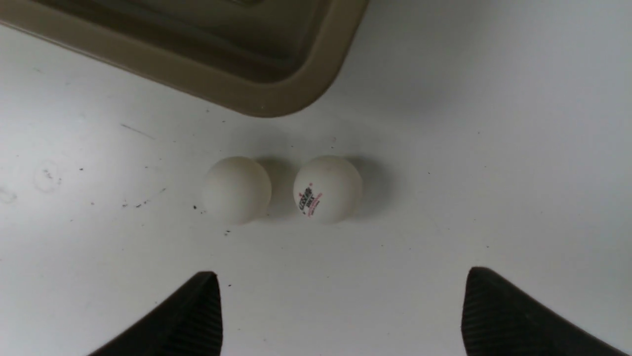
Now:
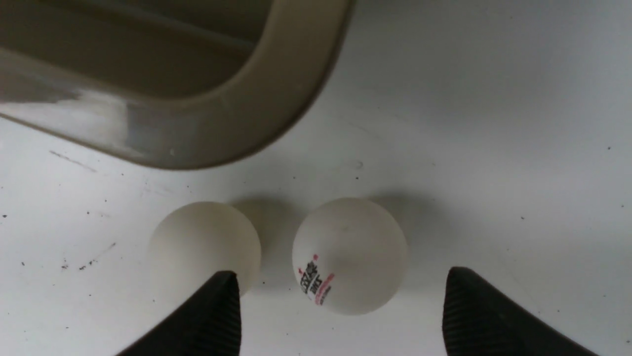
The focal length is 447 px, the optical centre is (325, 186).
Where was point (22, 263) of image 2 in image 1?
[92, 203]
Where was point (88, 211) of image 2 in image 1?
[146, 166]
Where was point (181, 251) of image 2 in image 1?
[229, 182]
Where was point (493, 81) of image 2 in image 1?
[415, 90]
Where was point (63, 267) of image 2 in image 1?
[123, 205]
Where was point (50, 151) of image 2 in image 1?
[120, 124]
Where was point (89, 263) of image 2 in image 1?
[144, 202]
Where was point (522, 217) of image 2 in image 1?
[431, 172]
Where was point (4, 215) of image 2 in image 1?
[80, 169]
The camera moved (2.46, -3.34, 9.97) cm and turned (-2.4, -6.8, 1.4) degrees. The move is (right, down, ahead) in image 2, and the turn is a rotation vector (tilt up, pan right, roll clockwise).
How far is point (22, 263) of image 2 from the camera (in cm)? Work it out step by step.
Match in image 1: (92, 203)
Lens distortion: small
Corrected for the turn = (92, 203) rotated by (2.4, 6.8, -1.4) degrees = (156, 189)
Shift in x = 156 - 22 = 134 px
Pixels from centre = 156 - 325 = -169 px
Depth = (focal length · move right - pixels from centre · move ahead) / shift = (447 · 2.46 - (-169) · 9.97) / 134 = (1099.62 - (-1684.93)) / 134 = 2784.55 / 134 = 20.8 cm
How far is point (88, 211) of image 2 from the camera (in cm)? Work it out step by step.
Match in image 1: (146, 166)
Lens distortion: small
Corrected for the turn = (146, 166) rotated by (2.4, 6.8, -1.4) degrees = (204, 152)
Shift in x = 204 - 88 = 116 px
Pixels from centre = 204 - 325 = -121 px
Depth = (focal length · move right - pixels from centre · move ahead) / shift = (447 · 2.46 - (-121) · 9.97) / 116 = (1099.62 - (-1206.37)) / 116 = 2305.99 / 116 = 19.9 cm
